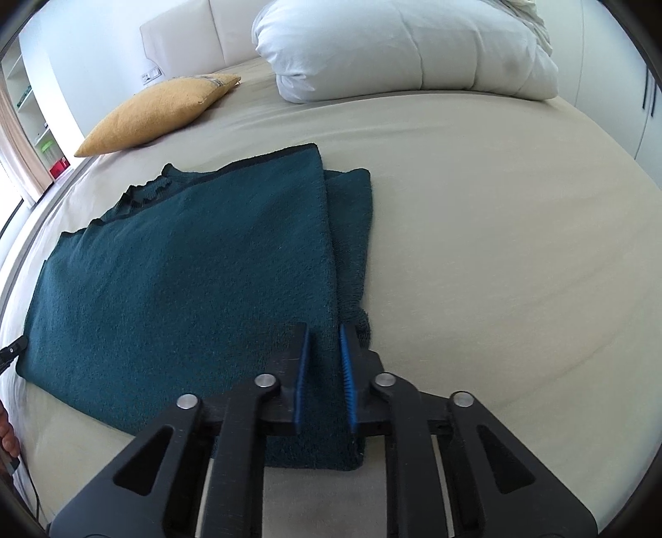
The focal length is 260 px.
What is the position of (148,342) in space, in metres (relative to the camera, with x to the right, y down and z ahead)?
(-0.119, 0.050, 0.138)

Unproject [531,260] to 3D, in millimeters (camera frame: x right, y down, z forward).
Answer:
(146, -6, 137)

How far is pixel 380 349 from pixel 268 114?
1.308ft

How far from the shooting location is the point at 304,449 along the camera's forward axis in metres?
0.096

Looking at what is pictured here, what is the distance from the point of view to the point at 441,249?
15.6 centimetres

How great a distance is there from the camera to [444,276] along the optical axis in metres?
0.145

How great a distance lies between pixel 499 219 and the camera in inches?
6.40

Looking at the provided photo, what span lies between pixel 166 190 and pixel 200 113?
1.221 ft

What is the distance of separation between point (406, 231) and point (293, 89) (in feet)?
1.178

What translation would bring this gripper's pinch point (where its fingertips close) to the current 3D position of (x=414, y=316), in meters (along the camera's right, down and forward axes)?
(0.049, -0.010, 0.005)

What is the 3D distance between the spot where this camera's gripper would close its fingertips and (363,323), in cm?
2.1

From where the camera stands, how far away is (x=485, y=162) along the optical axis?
0.205 metres

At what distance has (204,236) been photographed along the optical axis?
0.188m

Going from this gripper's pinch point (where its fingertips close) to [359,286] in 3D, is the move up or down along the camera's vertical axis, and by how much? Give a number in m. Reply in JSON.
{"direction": "up", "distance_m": 0.026}

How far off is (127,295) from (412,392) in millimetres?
215

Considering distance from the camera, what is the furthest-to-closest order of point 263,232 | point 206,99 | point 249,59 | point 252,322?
point 249,59 → point 206,99 → point 263,232 → point 252,322

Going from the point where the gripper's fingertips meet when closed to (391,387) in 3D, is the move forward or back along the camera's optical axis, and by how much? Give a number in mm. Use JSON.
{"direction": "back", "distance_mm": 58}

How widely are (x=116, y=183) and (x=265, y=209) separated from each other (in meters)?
0.399

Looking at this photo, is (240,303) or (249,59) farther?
(249,59)

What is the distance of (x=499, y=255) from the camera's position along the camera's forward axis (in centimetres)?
14.5

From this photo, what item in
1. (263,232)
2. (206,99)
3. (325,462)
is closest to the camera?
(325,462)

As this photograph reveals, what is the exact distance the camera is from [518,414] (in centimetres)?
8.8

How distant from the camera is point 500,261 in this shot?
0.468 ft

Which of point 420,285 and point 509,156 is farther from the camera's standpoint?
point 509,156

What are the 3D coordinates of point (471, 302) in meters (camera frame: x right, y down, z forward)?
(0.087, 0.020, 0.132)

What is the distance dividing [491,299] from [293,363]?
0.398 feet

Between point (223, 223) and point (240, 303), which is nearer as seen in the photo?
point (240, 303)
